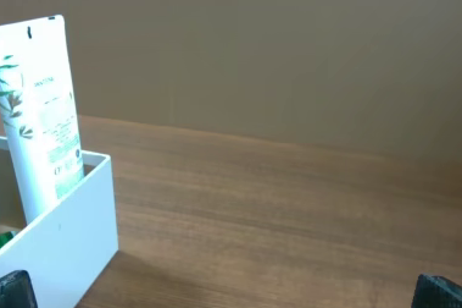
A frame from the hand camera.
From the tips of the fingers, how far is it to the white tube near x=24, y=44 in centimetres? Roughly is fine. 23 centimeters
